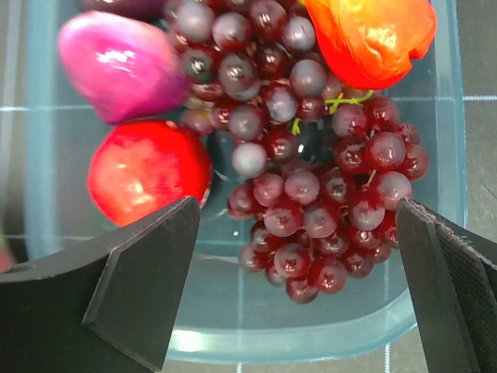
Prompt: Suppose wrapping paper unrolled sideways across the frame reached the dark purple grapes at (310, 182) first and the red fruit at (150, 168) second. Which edge, right or left, did it start at?
Response: right

Prompt: Assuming the lens faces south, is the red fruit at (150, 168) east or west of the dark purple grapes at (310, 182)?
Response: east

